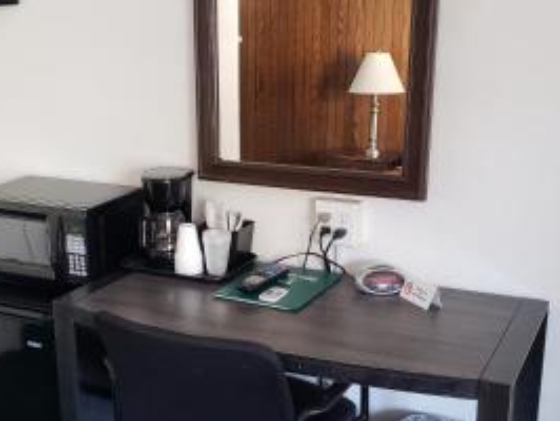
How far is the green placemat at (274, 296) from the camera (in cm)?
192.5
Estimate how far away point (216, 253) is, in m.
2.002
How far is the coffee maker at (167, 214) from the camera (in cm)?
212.5
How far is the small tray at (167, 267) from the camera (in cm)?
208.8
